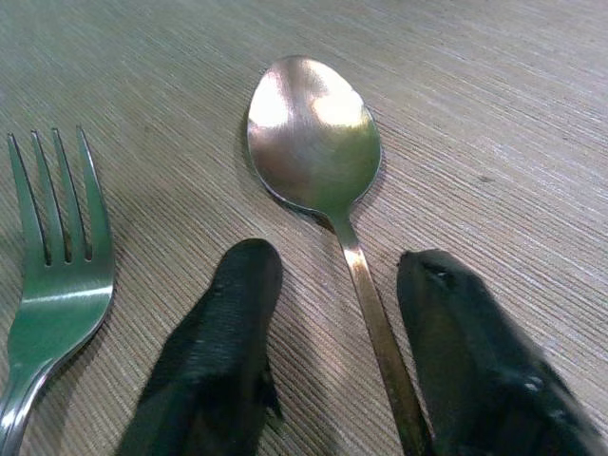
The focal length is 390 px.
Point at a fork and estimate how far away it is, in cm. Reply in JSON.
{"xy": [58, 275], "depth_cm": 11.3}
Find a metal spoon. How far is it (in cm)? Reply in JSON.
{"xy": [313, 132], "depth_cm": 12.6}
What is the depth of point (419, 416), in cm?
8.2
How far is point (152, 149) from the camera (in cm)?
14.1
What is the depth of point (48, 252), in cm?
11.9
